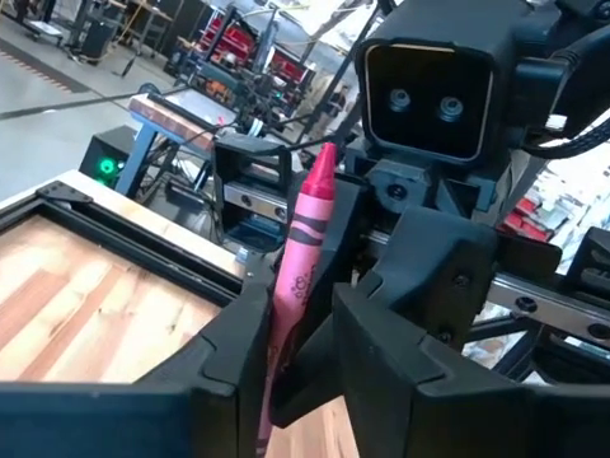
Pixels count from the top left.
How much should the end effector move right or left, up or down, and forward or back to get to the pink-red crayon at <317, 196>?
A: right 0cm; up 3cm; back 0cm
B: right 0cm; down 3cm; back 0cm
A

